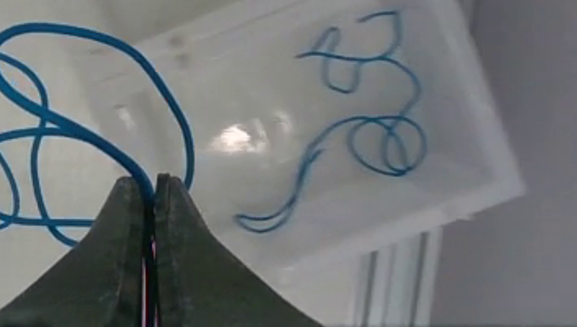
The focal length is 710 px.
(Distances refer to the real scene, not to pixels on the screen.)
Q1. distance between the spot at pixel (304,175) and the spot at pixel (322,105)?
A1. 4.1 cm

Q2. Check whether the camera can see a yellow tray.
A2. no

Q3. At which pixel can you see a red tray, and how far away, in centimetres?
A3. not found

Q4. Distance of the spot at pixel (496,244) from the lens?
A4. 41.8 cm

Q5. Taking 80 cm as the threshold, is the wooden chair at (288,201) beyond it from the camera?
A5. not visible

Q6. Give the pixel coordinates of the tray.
A6. (483,138)

